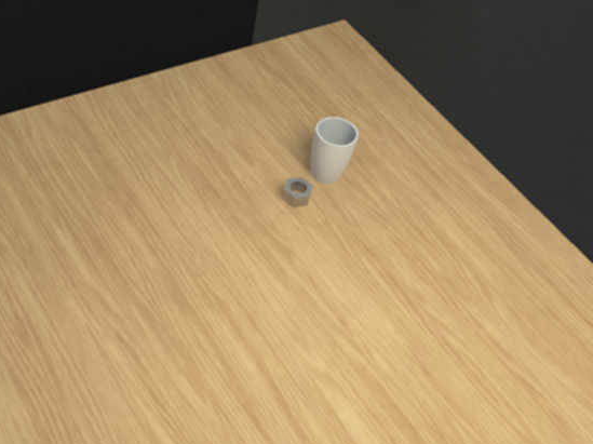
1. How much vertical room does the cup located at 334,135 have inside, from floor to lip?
7 centimetres.
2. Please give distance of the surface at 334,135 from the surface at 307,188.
8 centimetres.
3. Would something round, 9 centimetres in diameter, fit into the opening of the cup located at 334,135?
No.
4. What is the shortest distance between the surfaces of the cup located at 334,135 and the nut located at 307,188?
2 centimetres.
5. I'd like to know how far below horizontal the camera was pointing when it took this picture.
48°.
